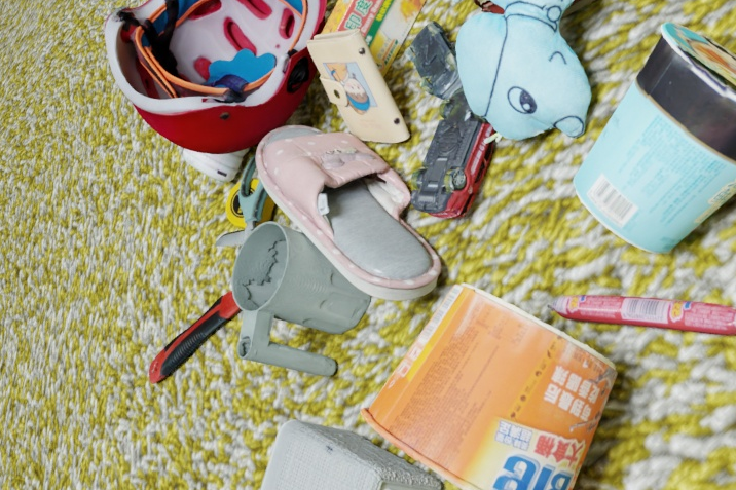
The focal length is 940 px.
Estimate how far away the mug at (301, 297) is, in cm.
85.5
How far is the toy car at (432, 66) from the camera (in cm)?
86.8
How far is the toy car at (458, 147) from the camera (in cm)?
79.8
